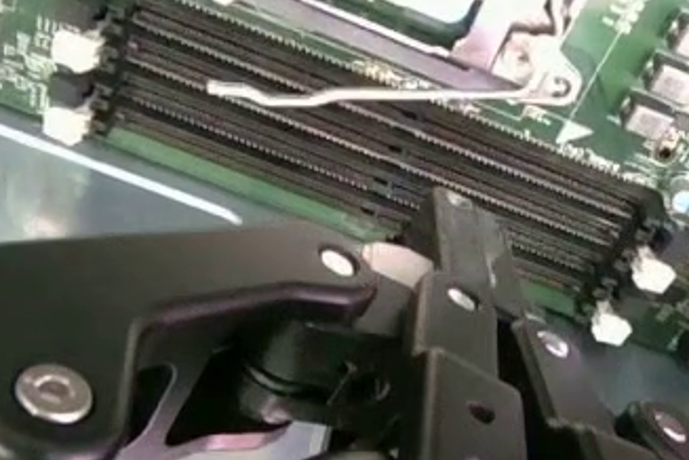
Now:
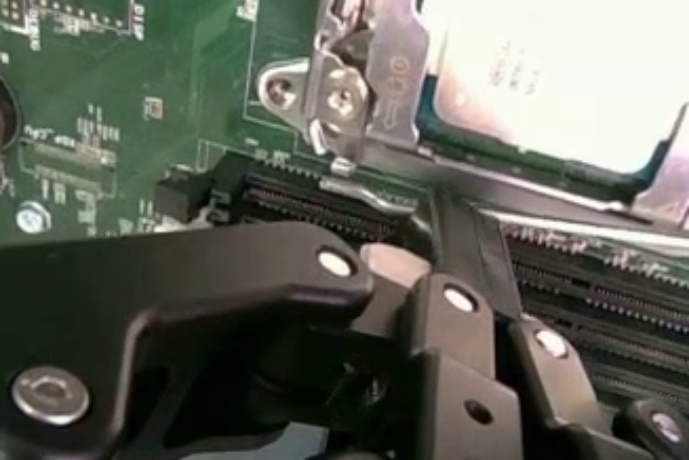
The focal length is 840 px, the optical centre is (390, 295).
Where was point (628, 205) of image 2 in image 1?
[449, 51]
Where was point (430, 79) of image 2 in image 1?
out of view
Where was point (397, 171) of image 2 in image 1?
[267, 7]
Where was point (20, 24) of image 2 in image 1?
out of view
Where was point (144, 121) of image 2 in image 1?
out of view
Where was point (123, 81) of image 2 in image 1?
out of view
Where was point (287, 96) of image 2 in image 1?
out of view
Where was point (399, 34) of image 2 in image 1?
out of view
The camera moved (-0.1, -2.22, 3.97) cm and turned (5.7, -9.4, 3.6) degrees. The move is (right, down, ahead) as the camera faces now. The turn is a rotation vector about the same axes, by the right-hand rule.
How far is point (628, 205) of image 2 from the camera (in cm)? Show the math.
In image 1: (449, 51)
Lens distortion: small
Corrected for the turn = (449, 51) rotated by (-5.7, 9.4, -3.6) degrees = (574, 127)
Shift in y = 127 - 205 = -78 px
Pixels from centre = 127 - 295 = -168 px
Depth = (focal length * move down - pixels from centre * move ahead) / shift = (840 * (-2.22) - (-168) * 3.97) / (-78) = (-1864.8 - (-666.96)) / (-78) = -1197.84 / (-78) = 15.4 cm
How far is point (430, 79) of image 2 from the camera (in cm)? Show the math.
In image 1: out of view, so can't triangulate
Depth by eye: about 14.1 cm
